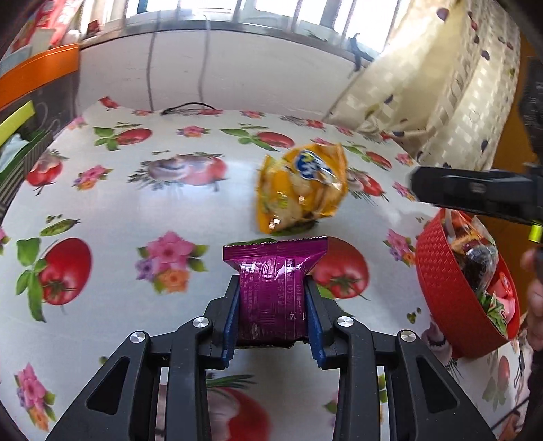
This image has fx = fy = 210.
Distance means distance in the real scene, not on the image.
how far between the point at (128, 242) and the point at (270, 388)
Approximately 0.152 m.
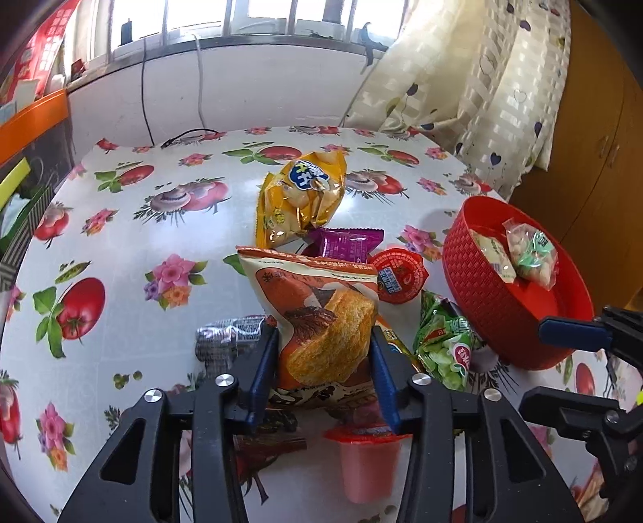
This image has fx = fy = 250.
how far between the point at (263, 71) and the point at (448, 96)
Approximately 0.468 m.
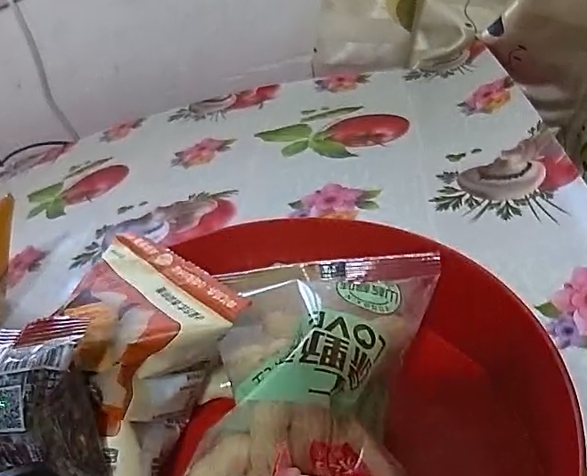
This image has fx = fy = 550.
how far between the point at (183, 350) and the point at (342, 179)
Approximately 0.223 m.
